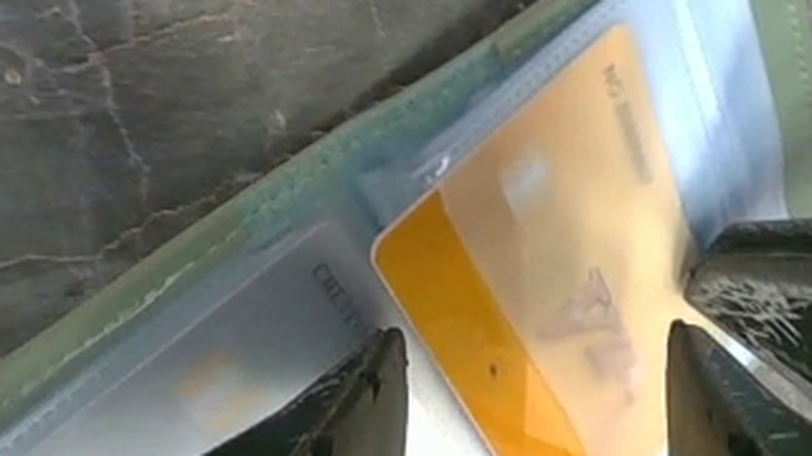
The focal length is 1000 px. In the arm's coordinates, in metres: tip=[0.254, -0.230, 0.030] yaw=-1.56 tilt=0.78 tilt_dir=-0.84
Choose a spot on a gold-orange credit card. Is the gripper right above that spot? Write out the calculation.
Gold-orange credit card: pixel (534, 269)
Spot straight below the gripper: (503, 340)
Error right in the picture ≈ 0.006 m
Error up in the picture ≈ 0.011 m
Picture right, in the arm's axes = (cos(yaw), sin(yaw)) = (cos(-1.56), sin(-1.56)) = (0.011, -1.000)
Picture up, in the arm's axes = (-sin(yaw), cos(yaw)) = (1.000, 0.011)
Move = error right × picture right + error up × picture up = 0.006 × (0.011, -1.000) + 0.011 × (1.000, 0.011) = (0.011, -0.006) m
Goal = tip + move = (0.254, -0.230) + (0.011, -0.006) = (0.265, -0.236) m
Length of the move = √(0.011² + (-0.006)²) = 0.013 m
Lined up (within 0.02 m)? 0.013 < 0.02, so yes
